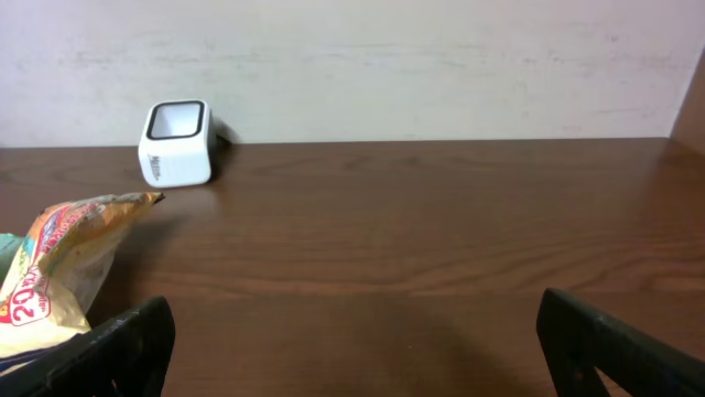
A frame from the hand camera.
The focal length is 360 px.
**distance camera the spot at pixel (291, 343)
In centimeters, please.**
27.9

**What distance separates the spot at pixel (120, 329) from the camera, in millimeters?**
75

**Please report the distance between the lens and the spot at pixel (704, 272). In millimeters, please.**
336

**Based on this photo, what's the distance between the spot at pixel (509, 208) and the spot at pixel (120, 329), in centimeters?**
43.2

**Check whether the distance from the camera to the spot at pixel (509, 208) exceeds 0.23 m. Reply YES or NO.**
YES.

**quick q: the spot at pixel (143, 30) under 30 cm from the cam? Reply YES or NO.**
NO.

